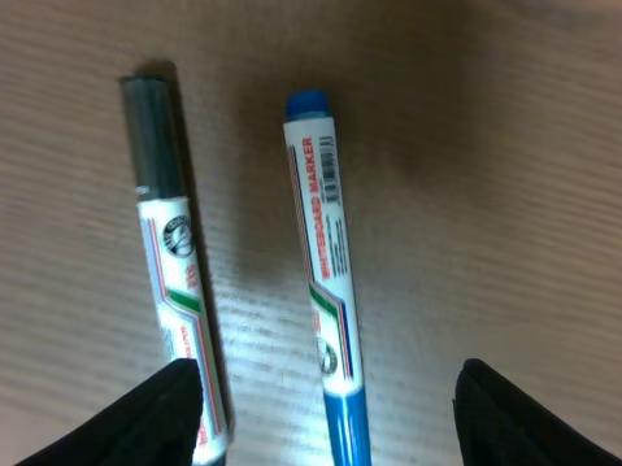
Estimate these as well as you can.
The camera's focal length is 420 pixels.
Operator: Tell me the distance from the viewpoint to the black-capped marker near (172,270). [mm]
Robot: The estimated depth of the black-capped marker near (172,270) from the camera is 137 mm.
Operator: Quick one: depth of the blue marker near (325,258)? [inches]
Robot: The blue marker near (325,258) appears at a camera distance of 5 in.
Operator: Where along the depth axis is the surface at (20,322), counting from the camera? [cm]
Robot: Looking through the camera, the surface at (20,322) is about 16 cm away.
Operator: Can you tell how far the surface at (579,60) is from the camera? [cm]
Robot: The estimated depth of the surface at (579,60) from the camera is 14 cm.
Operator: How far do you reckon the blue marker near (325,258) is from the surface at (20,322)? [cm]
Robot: The distance of the blue marker near (325,258) from the surface at (20,322) is about 12 cm.
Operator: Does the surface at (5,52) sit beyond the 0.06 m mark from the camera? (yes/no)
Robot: yes
